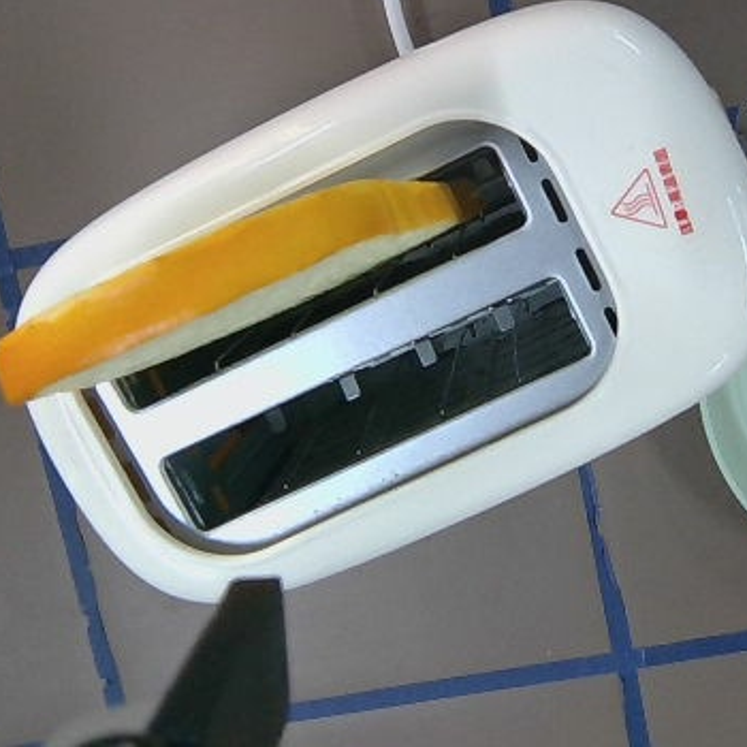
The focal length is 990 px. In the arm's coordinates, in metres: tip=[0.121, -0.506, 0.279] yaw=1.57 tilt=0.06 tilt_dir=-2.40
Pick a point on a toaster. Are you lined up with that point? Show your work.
Toaster: at (509, 351)
Going straight down, the gripper lands at: (566, 407)
Error right in the image ≈ -0.017 m
Error up in the image ≈ 0.015 m
Image right, in the arm's axes = (cos(yaw), sin(yaw)) = (cos(1.57), sin(1.57)) = (0.001, 1.000)
Image up, in the arm's axes = (-sin(yaw), cos(yaw)) = (-1.000, 0.001)
Move = error right × image right + error up × image up = -0.017 × (0.001, 1.000) + 0.015 × (-1.000, 0.001) = (-0.015, -0.017) m
Goal = tip + move = (0.121, -0.506) + (-0.015, -0.017) = (0.106, -0.523) m
Length of the move = √((-0.015)² + (-0.017)²) = 0.023 m
Lined up (within 0.02 m)? 0.023 ≥ 0.02, so no
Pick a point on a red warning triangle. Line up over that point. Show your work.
Red warning triangle: at (641, 203)
Going straight down, the gripper lands at: (566, 407)
Error right in the image ≈ 0.021 m
Error up in the image ≈ 0.058 m
Image right, in the arm's axes = (cos(yaw), sin(yaw)) = (cos(1.57), sin(1.57)) = (0.001, 1.000)
Image up, in the arm's axes = (-sin(yaw), cos(yaw)) = (-1.000, 0.001)
Move = error right × image right + error up × image up = 0.021 × (0.001, 1.000) + 0.058 × (-1.000, 0.001) = (-0.058, 0.021) m
Goal = tip + move = (0.121, -0.506) + (-0.058, 0.021) = (0.063, -0.485) m
Length of the move = √((-0.058)² + 0.021²) = 0.062 m
Lined up already (within 0.02 m)? 0.062 ≥ 0.02, so no
